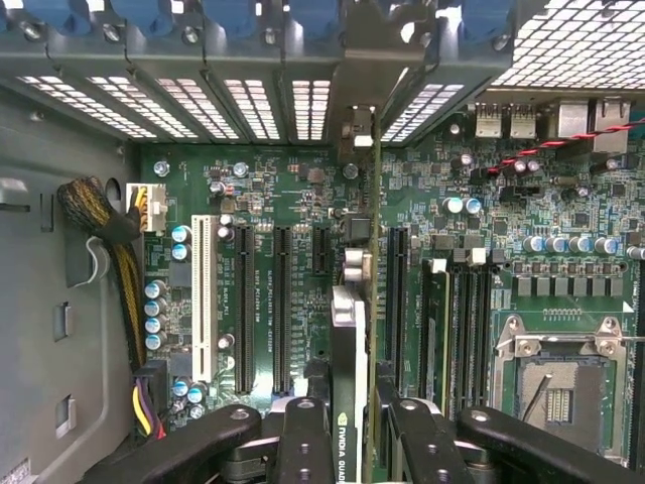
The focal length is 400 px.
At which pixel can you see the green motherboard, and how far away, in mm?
(504, 203), 218 mm

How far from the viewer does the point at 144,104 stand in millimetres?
142

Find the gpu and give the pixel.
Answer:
[349, 332]

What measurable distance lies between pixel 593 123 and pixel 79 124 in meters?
0.234

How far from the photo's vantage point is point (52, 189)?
5.86 inches

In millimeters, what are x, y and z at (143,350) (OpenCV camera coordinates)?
(-96, 56, 213)

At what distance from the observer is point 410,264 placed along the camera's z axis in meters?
0.217

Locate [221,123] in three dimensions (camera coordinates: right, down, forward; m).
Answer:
(-0.043, -0.053, 0.169)

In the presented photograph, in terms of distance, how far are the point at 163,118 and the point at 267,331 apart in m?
0.118

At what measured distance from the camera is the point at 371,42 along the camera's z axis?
0.340 ft

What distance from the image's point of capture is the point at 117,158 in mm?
197

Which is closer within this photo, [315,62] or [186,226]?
[315,62]

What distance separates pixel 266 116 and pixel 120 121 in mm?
63

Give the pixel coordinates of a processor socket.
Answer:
[550,389]

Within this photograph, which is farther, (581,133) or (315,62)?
(581,133)

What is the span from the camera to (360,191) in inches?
8.47

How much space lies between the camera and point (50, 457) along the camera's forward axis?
0.150 meters

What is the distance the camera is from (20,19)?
0.098 metres

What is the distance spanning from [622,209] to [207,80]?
22.9 centimetres
